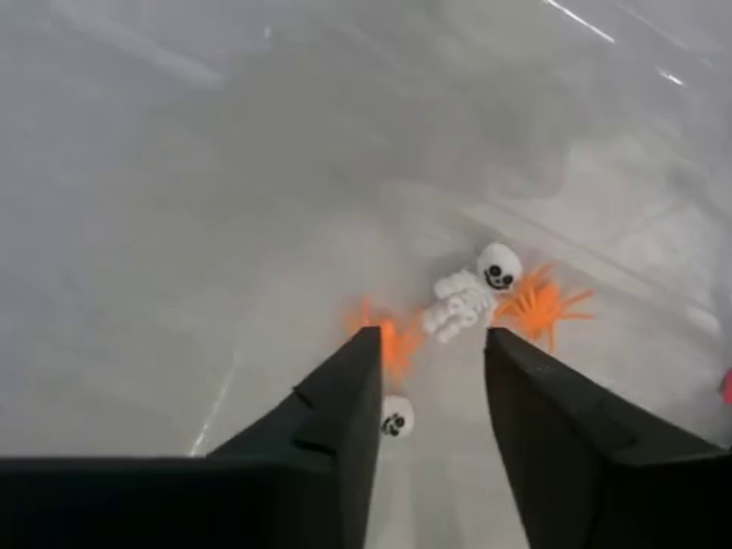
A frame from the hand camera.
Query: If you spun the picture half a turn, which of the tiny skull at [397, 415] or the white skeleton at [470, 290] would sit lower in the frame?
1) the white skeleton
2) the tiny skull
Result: 1)
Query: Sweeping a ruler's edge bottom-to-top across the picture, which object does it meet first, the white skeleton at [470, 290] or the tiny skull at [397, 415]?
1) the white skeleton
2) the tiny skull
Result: 2)
